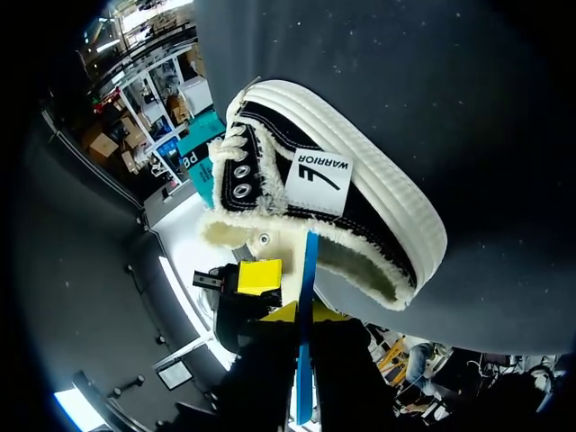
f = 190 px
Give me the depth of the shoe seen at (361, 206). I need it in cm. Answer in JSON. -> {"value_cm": 9.9}
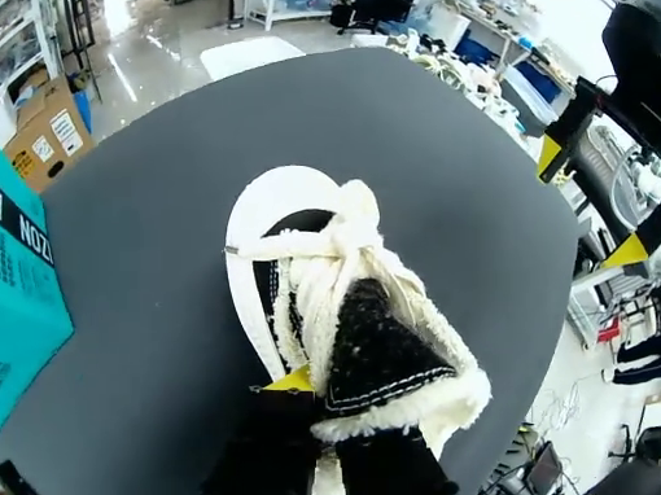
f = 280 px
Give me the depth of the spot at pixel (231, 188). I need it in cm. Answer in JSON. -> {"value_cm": 29.5}
